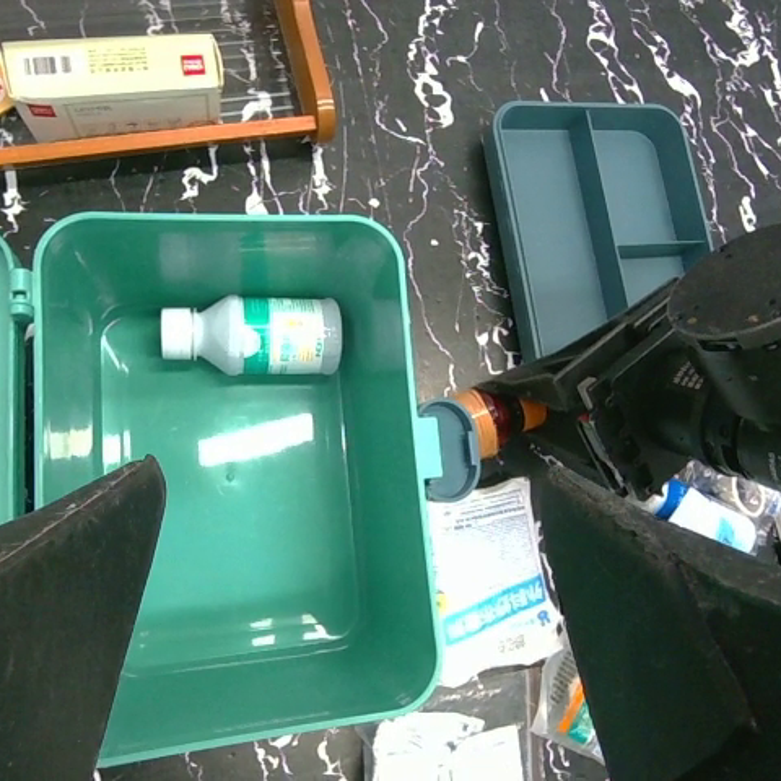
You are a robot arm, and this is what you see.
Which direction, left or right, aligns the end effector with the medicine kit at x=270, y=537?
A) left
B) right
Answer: A) left
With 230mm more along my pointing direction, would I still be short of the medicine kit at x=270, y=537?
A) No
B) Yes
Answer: A) No
